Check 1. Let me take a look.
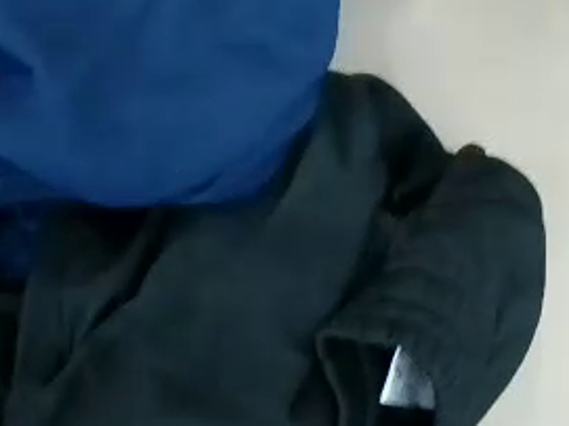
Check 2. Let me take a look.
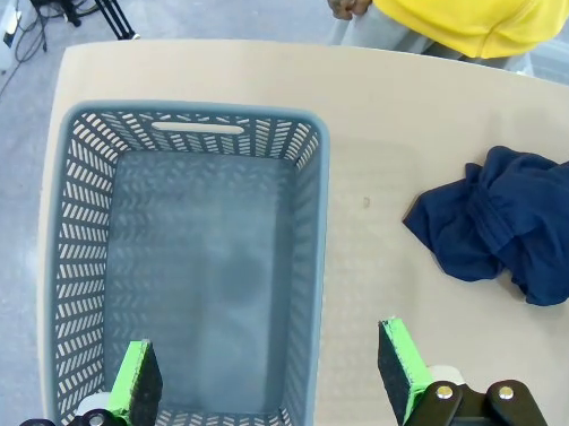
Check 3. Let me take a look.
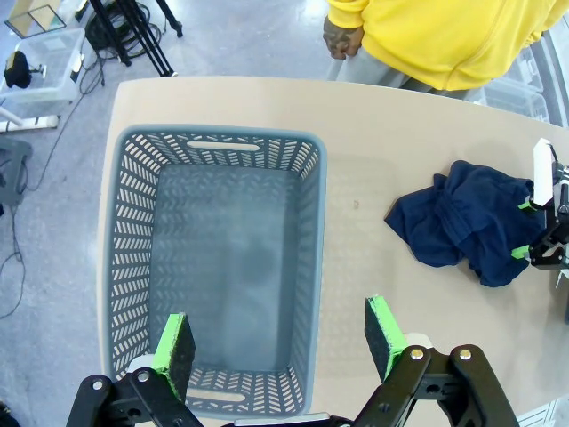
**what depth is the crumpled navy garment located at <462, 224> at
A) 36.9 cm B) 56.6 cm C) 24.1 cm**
A) 36.9 cm

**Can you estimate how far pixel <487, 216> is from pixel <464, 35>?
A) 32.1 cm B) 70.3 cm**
A) 32.1 cm

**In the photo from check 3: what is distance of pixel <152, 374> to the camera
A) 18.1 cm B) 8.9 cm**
B) 8.9 cm

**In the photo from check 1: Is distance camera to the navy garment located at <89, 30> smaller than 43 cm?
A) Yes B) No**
A) Yes

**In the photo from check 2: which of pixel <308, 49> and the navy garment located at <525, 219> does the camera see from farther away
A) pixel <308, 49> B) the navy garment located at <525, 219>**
A) pixel <308, 49>

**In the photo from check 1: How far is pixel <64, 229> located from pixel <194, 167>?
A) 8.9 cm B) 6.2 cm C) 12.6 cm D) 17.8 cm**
B) 6.2 cm

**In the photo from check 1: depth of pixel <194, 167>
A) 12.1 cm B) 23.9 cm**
B) 23.9 cm

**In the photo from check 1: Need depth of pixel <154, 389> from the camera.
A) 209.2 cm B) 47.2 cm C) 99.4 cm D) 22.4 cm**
D) 22.4 cm

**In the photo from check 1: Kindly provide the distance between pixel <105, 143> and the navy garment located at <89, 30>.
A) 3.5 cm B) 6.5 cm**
A) 3.5 cm

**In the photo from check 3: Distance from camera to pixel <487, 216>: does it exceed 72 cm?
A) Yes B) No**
B) No

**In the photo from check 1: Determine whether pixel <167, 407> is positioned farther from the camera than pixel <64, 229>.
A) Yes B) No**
B) No

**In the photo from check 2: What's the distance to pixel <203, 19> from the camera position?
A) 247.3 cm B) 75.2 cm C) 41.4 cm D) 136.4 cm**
D) 136.4 cm

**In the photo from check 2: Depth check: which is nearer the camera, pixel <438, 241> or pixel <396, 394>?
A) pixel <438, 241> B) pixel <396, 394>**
B) pixel <396, 394>

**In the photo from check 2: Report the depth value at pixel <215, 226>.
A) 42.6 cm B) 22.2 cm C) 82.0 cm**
A) 42.6 cm

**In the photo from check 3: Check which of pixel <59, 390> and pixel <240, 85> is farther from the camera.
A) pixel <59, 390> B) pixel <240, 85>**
A) pixel <59, 390>

